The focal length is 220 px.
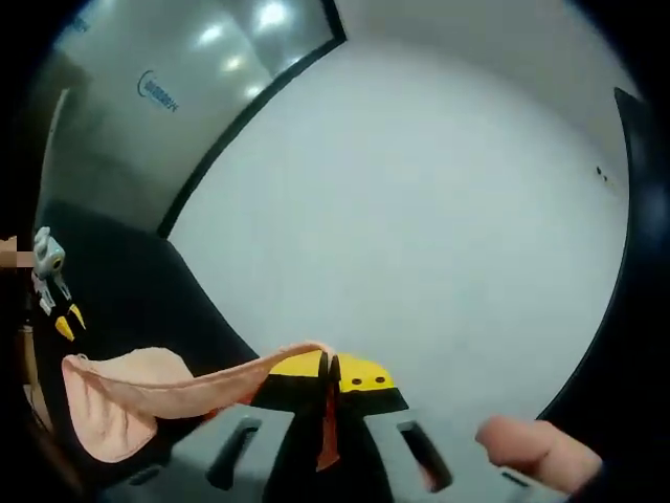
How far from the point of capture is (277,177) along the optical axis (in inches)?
30.62

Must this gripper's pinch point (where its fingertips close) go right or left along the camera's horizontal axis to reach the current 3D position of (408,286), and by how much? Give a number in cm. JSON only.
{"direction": "right", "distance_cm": 19.7}

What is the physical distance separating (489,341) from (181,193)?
1373 millimetres

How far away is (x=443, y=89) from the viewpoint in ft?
2.229

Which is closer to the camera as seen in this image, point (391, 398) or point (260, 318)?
point (391, 398)

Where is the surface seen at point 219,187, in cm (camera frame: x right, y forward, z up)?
(-50.9, 85.3, 28.5)

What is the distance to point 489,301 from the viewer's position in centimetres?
50.6

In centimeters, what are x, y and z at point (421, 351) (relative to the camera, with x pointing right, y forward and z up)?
(24.6, 54.4, -28.3)

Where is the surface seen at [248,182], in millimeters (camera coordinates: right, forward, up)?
(-345, 811, 276)

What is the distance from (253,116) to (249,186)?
1.382ft

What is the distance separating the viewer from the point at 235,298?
738 mm

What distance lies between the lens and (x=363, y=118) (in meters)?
0.734

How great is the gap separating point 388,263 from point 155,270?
806 mm

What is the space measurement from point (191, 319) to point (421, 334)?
2.292 ft

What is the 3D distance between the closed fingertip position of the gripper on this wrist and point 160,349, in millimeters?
511

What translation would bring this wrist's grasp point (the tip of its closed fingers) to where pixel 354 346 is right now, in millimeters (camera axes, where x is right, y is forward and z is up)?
(47, 475, -222)

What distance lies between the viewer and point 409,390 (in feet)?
1.738

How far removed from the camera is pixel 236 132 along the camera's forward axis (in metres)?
0.891

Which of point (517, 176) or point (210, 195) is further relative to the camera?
point (210, 195)

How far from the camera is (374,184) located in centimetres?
67.3

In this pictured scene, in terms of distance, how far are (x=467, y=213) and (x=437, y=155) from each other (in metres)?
0.224

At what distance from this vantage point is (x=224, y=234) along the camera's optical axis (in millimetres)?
798

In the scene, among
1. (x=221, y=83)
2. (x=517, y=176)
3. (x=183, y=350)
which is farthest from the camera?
(x=221, y=83)

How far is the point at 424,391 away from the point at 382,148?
795 mm

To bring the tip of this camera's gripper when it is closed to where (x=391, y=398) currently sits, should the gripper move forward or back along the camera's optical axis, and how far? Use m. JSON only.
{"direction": "back", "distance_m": 0.062}

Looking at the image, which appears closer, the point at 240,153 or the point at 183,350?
the point at 183,350

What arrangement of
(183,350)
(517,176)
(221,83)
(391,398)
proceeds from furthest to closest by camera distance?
1. (221,83)
2. (517,176)
3. (183,350)
4. (391,398)
